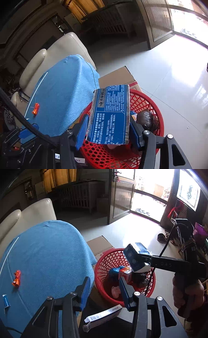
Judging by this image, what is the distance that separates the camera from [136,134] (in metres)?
0.072

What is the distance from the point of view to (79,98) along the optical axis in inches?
10.55

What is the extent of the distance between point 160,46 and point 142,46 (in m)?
0.321

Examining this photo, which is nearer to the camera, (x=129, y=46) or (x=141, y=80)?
(x=141, y=80)

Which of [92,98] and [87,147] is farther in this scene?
[92,98]

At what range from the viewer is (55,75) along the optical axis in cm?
48.6

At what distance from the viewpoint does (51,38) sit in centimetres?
331.5

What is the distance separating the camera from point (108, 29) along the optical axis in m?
1.784

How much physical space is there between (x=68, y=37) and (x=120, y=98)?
0.923m

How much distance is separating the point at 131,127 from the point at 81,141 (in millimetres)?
61

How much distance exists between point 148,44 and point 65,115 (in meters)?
1.397

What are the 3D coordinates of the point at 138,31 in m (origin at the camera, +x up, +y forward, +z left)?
(1.146, 1.423, -0.699)

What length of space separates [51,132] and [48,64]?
2.600 feet

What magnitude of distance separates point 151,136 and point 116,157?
22.3 cm

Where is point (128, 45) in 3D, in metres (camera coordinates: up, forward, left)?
(0.779, 1.471, -0.461)

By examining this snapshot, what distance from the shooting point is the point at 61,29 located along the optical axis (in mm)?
3418

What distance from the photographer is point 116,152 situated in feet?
0.709

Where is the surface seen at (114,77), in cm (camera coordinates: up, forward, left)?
(3.8, 47.0, -6.0)

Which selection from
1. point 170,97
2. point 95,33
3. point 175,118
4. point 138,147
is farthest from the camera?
point 95,33

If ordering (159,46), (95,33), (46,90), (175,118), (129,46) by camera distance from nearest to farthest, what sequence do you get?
(46,90)
(175,118)
(159,46)
(129,46)
(95,33)

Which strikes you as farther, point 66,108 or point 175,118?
point 175,118

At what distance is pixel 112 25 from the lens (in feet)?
5.252

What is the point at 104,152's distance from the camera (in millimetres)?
211
